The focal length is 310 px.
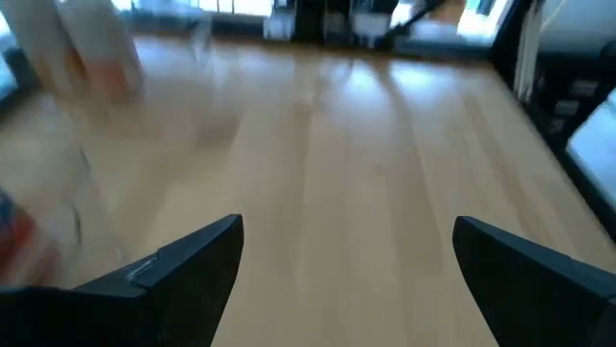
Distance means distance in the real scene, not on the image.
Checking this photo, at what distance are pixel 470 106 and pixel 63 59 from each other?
1.858ft

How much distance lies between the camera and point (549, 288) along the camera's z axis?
0.066 metres

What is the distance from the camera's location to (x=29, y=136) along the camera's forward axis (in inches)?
14.56

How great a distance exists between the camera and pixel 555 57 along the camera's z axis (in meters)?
0.579

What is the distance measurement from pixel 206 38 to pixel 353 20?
275 mm

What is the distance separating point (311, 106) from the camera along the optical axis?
0.448 metres

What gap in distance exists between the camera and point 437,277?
281 millimetres

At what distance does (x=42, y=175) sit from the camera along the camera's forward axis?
12.97 inches

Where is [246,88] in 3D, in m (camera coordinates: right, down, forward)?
(-0.097, -0.134, 0.472)

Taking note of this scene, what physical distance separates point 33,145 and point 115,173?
118mm

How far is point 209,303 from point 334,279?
0.204 m

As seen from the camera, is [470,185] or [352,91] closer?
[470,185]

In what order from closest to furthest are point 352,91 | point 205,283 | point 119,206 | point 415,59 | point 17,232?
point 205,283, point 17,232, point 119,206, point 352,91, point 415,59

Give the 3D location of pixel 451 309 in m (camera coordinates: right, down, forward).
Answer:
(0.119, 0.112, 0.261)

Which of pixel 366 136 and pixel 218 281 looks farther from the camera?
pixel 366 136

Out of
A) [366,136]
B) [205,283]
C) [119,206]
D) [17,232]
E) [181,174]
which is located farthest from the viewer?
[366,136]

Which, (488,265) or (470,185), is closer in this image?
(488,265)

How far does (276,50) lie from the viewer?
1.847 ft

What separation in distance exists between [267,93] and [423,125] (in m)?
0.231

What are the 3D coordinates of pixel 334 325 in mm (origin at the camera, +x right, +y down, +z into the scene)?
(19, 118, 247)

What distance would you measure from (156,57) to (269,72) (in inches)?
7.71

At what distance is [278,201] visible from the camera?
327 millimetres

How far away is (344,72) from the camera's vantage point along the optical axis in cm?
52.3
